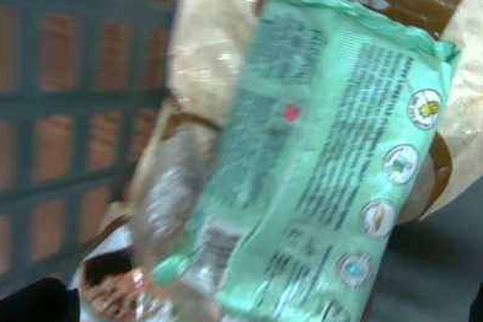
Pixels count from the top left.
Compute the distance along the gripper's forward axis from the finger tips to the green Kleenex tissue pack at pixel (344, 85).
Around 6.3 cm to go.
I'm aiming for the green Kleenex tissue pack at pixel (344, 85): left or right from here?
Right, that's it.
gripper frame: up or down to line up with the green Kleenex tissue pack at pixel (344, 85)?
Shift up.
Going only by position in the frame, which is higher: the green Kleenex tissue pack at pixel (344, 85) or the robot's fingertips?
The green Kleenex tissue pack at pixel (344, 85) is higher in the frame.
